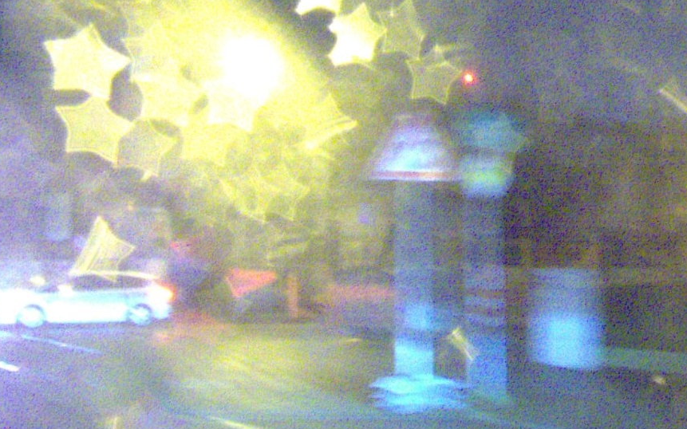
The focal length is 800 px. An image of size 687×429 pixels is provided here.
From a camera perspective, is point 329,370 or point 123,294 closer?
point 329,370

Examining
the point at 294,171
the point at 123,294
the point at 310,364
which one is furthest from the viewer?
the point at 294,171

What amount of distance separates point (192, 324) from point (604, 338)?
18984mm

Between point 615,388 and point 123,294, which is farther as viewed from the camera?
point 123,294

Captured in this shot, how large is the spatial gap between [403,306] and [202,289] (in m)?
23.8

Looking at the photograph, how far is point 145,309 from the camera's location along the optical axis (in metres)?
25.0

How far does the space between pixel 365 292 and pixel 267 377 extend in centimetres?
784

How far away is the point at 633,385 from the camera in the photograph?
391 inches

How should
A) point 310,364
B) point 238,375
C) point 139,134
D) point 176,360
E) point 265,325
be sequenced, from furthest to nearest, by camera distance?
point 139,134 > point 265,325 > point 176,360 > point 310,364 > point 238,375

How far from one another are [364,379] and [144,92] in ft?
120

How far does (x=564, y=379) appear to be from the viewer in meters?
11.3

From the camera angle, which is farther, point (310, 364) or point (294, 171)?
point (294, 171)

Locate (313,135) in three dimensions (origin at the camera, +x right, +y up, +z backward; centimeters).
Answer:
(-127, 350, -3759)

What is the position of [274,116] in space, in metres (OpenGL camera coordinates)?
(-3.34, 4.85, -42.71)

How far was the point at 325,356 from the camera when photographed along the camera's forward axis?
48.0 feet

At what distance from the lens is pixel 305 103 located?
36.3m

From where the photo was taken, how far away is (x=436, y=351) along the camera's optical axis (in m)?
14.7

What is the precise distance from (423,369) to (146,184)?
36.4 meters

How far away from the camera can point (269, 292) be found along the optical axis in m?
32.3

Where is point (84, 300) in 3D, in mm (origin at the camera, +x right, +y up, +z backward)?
(-7274, -2443, -24444)

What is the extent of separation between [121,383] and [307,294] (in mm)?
25702

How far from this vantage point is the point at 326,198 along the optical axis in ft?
122

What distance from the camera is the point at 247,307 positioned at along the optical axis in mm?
31303
